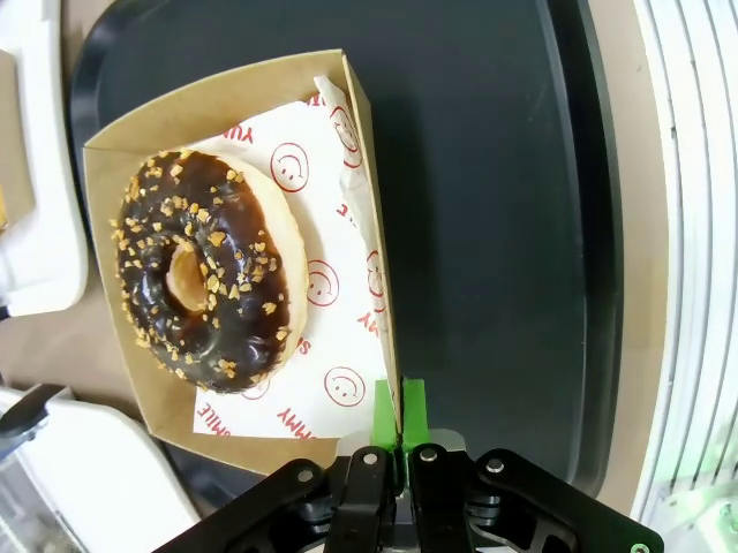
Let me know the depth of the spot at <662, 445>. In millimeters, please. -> 309
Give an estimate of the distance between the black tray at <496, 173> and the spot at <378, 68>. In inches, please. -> 2.6
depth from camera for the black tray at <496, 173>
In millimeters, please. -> 161
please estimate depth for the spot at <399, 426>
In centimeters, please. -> 11.8
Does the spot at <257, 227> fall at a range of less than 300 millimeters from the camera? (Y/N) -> Y
